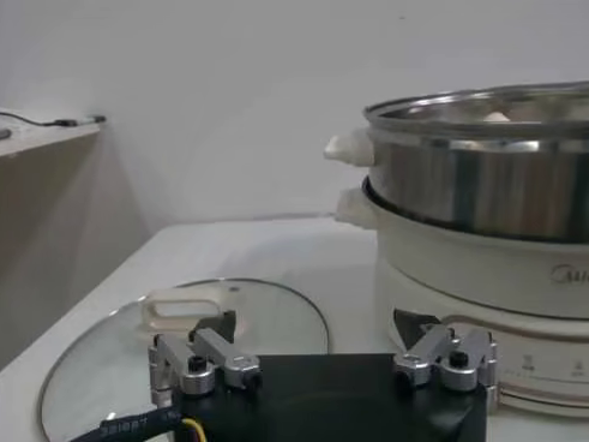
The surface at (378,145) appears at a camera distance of 0.326 m.
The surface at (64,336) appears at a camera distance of 0.457 m.
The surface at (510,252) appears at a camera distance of 0.254 m.
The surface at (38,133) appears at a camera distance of 0.615 m.
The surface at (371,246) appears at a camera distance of 0.604 m.
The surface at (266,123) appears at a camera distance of 0.707 m.
